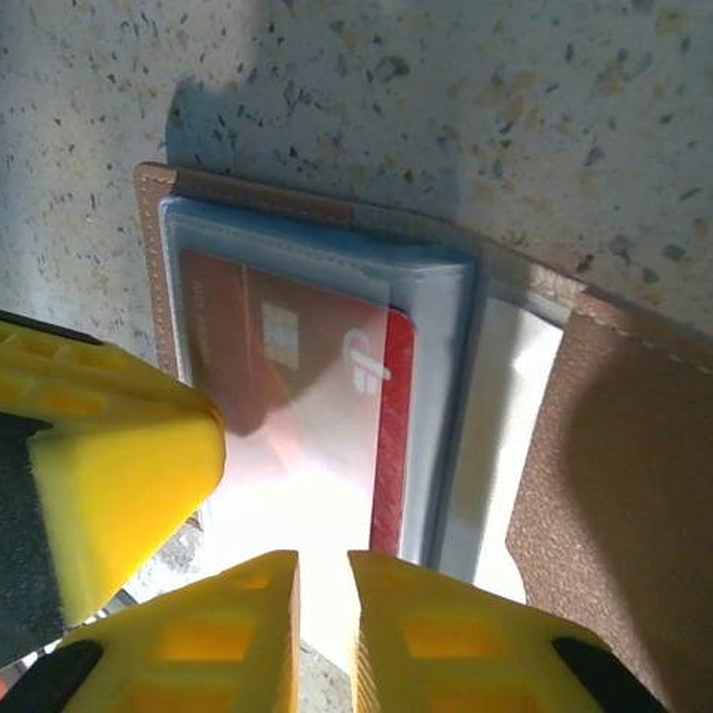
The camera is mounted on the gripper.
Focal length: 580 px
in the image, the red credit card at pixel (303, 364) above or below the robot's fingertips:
above
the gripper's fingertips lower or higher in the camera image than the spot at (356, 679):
higher
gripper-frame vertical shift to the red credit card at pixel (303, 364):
up 2.6 cm
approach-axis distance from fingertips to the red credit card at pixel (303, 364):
2.5 cm
